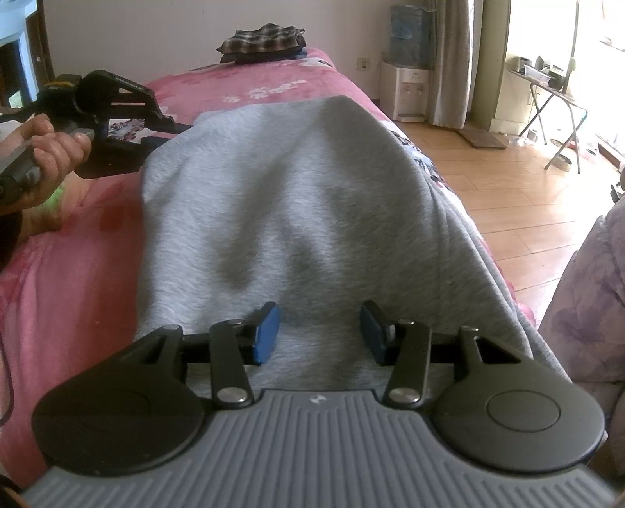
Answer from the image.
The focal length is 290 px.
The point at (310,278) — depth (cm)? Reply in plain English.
The point at (310,278) has a depth from the camera of 14.5 centimeters.
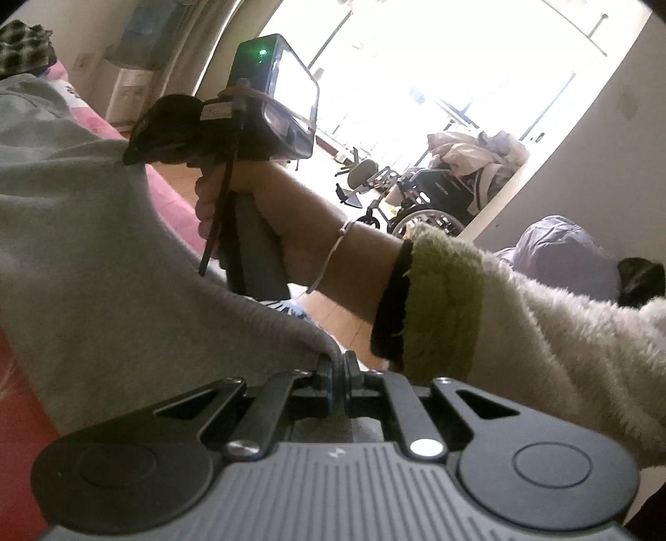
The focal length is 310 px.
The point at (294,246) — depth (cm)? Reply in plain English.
The point at (294,246) has a depth from the camera of 21.3 centimeters.
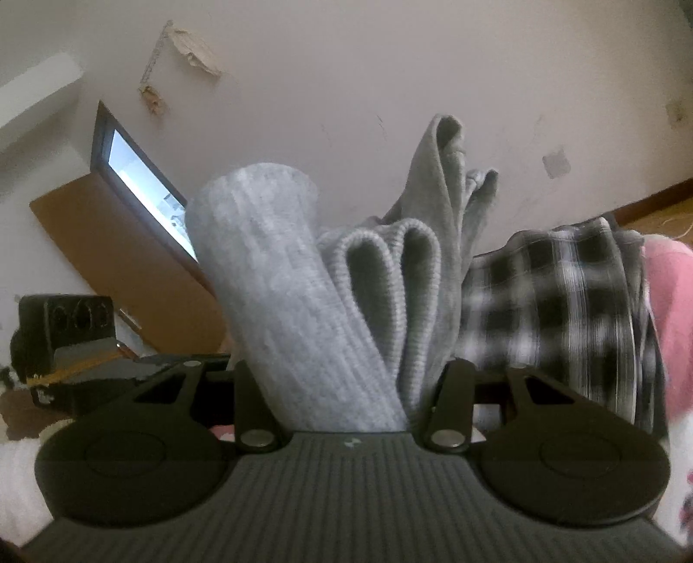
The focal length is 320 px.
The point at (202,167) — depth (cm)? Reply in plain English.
The point at (202,167) has a depth from the camera of 144.8 centimeters.
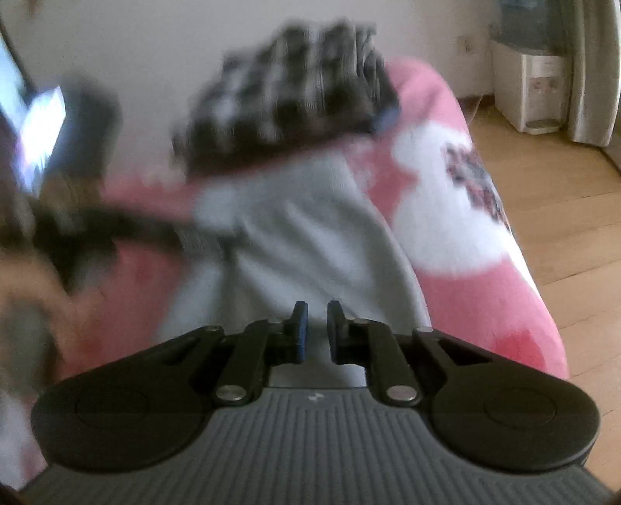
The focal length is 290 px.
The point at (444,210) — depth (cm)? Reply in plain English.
The point at (444,210) has a depth from the camera of 19.9 centimeters.
